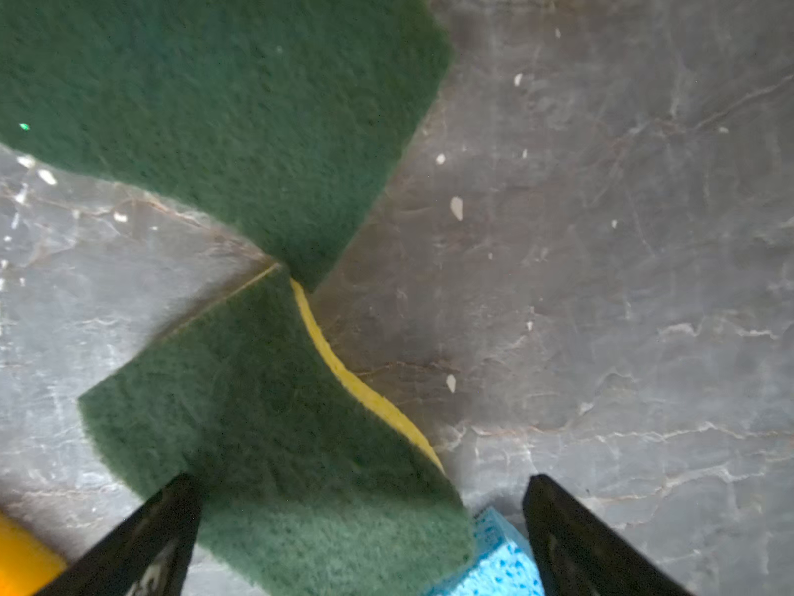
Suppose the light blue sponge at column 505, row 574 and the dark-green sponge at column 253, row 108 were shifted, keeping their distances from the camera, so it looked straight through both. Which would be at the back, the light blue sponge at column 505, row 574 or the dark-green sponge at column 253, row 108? the light blue sponge
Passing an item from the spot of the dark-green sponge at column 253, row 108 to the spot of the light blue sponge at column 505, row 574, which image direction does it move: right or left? right
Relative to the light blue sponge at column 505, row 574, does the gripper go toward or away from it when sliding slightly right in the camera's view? toward
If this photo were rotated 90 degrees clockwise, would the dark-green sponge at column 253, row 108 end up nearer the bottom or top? top
